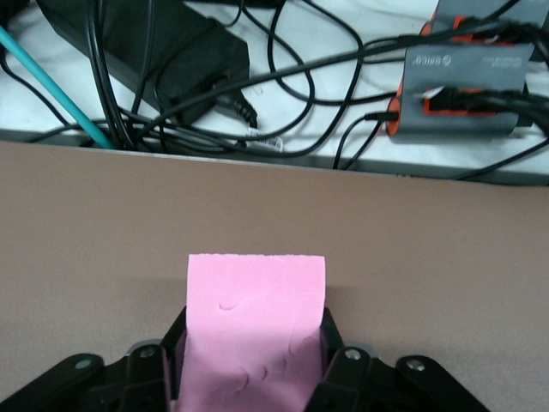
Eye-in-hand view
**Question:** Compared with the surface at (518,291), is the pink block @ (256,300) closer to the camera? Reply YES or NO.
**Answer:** YES

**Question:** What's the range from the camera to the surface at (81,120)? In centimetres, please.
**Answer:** 24.2

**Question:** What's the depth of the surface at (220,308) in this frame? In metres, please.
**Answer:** 0.137

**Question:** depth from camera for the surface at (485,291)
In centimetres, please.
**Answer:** 20.8

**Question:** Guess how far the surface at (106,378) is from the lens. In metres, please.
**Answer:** 0.108

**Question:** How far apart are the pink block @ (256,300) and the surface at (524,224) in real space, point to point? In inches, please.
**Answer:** 8.1

